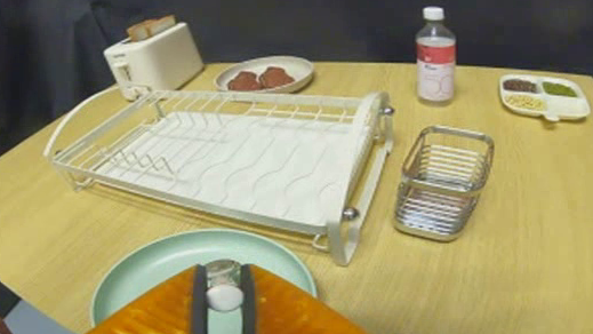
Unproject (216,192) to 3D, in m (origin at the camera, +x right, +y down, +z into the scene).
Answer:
(-0.100, 0.038, 0.466)

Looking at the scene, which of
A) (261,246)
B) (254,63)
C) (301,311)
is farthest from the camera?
(254,63)

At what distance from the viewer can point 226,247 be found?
352mm

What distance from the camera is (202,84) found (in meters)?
0.782

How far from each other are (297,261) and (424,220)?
0.134 metres

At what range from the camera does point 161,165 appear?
53.7cm

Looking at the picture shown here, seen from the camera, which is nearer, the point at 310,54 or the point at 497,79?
the point at 497,79

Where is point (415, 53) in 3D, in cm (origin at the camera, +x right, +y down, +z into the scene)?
(26.5, -26.9, 74.5)

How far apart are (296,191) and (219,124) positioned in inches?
9.19

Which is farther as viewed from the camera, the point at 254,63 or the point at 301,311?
the point at 254,63

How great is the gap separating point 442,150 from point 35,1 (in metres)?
1.187

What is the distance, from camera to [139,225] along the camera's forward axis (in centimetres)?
42.5

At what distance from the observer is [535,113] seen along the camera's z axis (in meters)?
0.500

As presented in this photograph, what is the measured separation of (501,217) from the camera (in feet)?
1.181

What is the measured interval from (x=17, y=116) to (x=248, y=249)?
1020 mm

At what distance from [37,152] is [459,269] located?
763 mm

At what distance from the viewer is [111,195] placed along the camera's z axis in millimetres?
486

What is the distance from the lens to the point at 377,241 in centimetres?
36.4

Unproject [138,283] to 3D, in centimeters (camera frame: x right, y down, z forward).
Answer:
(-14.2, 12.9, 31.5)

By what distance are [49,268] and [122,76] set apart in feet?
1.644

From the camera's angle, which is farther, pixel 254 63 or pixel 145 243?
pixel 254 63

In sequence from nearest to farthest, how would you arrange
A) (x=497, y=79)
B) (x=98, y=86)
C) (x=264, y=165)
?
1. (x=264, y=165)
2. (x=497, y=79)
3. (x=98, y=86)

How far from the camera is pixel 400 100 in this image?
1.998 ft
